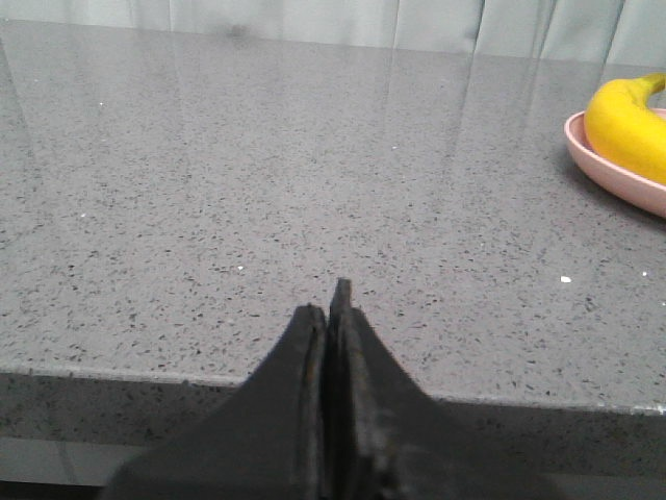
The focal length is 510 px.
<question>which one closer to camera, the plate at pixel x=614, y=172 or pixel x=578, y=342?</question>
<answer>pixel x=578, y=342</answer>
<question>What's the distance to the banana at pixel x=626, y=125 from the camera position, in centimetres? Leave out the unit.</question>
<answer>34.1</answer>
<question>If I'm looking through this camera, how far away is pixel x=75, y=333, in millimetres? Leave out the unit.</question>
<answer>200</answer>
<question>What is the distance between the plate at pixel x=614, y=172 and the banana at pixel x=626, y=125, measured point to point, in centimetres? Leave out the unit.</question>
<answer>4.4</answer>
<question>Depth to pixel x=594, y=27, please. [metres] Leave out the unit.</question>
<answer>0.721</answer>
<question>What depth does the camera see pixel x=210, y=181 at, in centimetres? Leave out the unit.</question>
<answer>32.4</answer>
